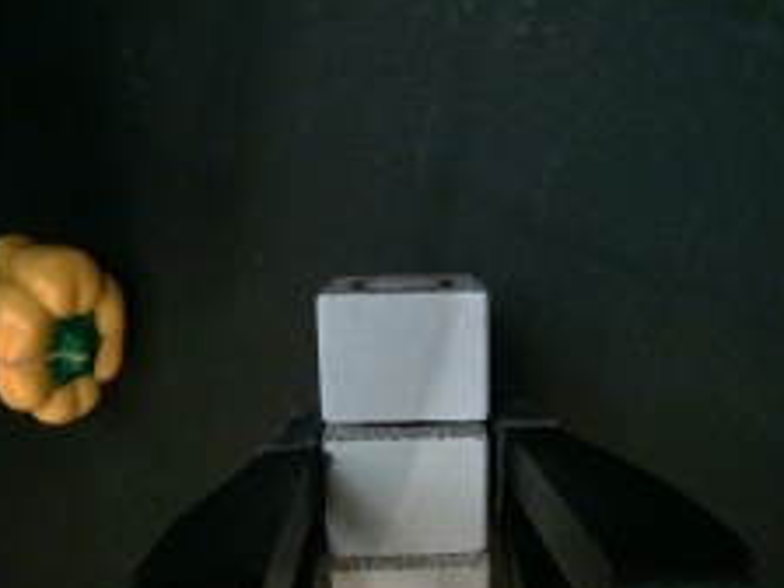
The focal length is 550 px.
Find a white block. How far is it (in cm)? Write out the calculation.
Location: (390, 348)
Edges: (320, 350), (484, 350)
Size in pixels = 484 - 320 = 164 px
True size ≈ 3.4 cm
Depth = focal length · true size / size in pixels = 550 · 3.4 / 164 = 11.4 cm
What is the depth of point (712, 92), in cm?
14.1
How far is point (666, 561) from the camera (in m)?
0.073
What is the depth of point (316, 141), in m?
0.183
